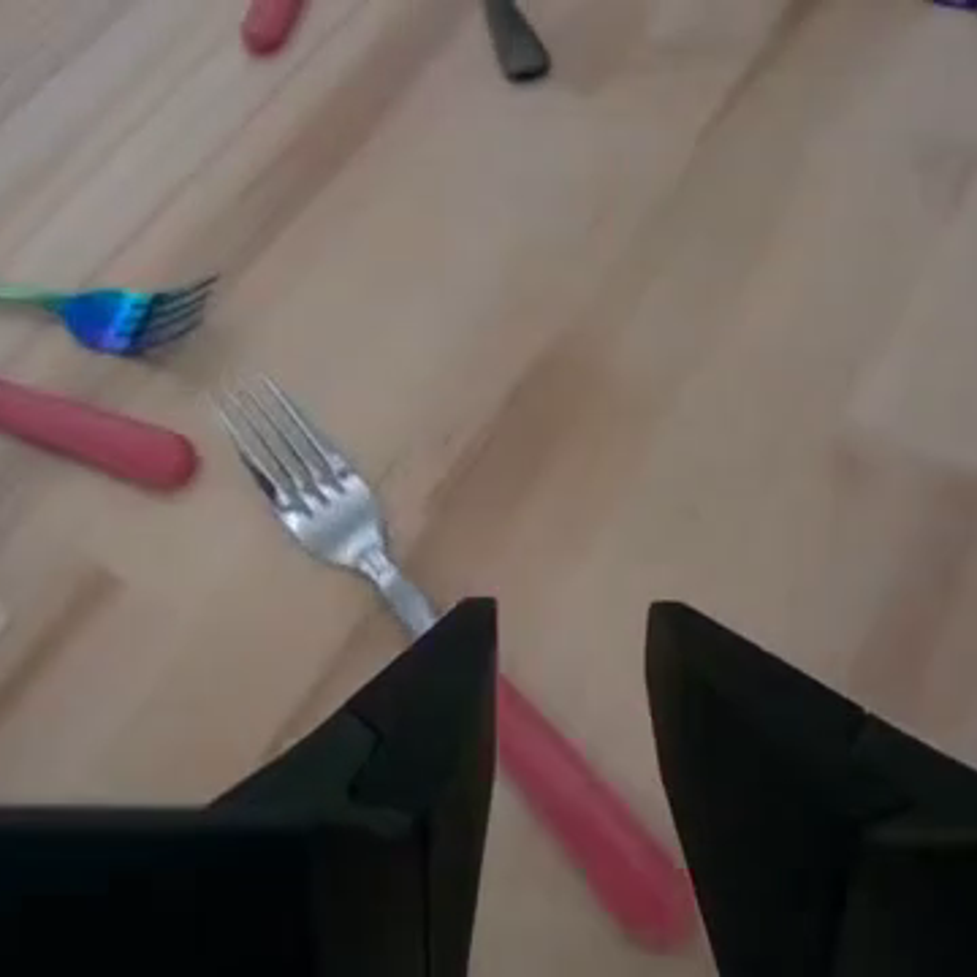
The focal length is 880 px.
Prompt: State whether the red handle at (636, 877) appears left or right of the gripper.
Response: right

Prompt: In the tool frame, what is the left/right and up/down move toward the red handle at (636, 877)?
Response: right: 2.2 centimetres and down: 10.8 centimetres

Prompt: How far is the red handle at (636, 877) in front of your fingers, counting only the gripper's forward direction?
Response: around 7.6 centimetres

